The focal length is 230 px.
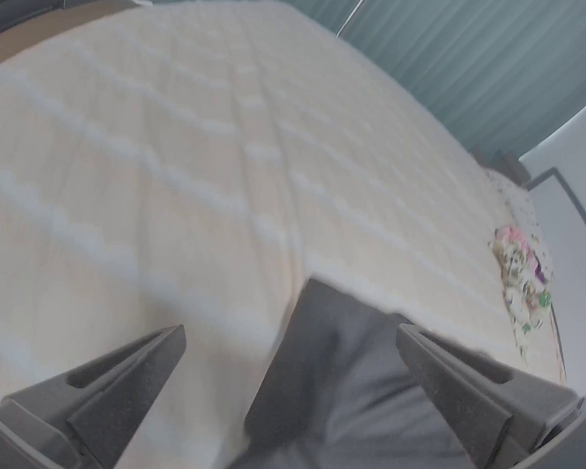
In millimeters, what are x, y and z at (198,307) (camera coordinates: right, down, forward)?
(-57, 44, 130)

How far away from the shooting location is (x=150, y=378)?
6.5 centimetres

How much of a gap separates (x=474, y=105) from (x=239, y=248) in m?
1.878

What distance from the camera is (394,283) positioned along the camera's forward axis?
236 mm

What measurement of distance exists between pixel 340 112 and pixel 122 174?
13.70 inches

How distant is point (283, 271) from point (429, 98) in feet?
5.602

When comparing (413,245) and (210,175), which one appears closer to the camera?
(210,175)

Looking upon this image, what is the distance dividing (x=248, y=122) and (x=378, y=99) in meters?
0.496

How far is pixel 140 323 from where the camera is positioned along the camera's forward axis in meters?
0.110

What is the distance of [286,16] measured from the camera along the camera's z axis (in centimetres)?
60.2

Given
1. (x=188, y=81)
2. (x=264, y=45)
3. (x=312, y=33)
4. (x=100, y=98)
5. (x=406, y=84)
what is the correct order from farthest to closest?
(x=406, y=84)
(x=312, y=33)
(x=264, y=45)
(x=188, y=81)
(x=100, y=98)

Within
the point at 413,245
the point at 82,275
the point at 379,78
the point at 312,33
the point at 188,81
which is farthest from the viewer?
the point at 379,78

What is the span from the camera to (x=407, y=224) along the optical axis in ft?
1.005

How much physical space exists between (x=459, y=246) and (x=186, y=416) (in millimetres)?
476

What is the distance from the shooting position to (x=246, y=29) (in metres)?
0.364

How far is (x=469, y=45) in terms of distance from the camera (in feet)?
2.974

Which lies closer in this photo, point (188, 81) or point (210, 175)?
point (210, 175)

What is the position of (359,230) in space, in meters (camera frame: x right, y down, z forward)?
(0.070, -0.004, 0.242)

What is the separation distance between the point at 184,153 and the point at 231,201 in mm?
57

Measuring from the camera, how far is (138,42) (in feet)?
0.644

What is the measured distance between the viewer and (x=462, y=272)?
1.136ft

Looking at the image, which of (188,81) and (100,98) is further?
(188,81)

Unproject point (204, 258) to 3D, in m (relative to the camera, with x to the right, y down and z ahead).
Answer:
(-0.057, 0.016, 0.145)
